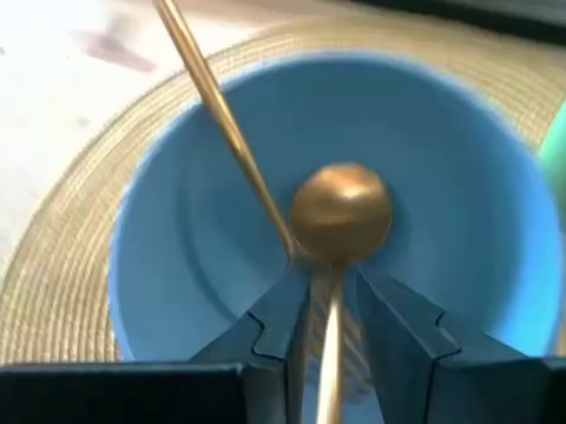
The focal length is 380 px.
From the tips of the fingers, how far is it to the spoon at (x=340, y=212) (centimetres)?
about 6.2 cm
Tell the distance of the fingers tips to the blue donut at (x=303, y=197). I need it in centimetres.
not visible
